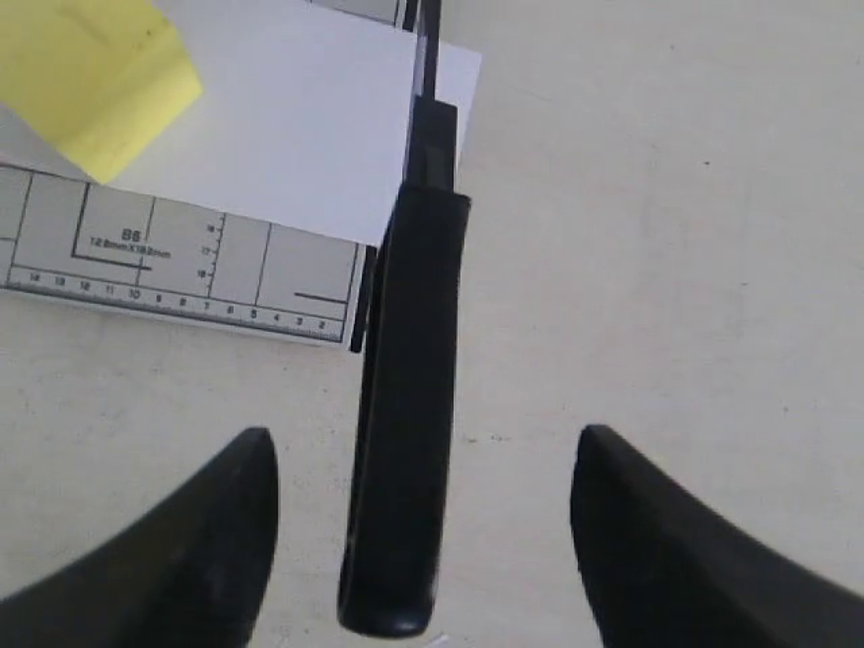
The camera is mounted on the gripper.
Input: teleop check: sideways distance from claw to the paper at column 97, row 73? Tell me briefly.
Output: Should be 0.11 metres left.
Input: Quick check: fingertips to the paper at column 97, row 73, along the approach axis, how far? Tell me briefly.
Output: Estimated 0.14 metres.
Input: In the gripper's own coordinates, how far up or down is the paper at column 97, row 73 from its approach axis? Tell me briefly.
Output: Go 0.06 metres up.
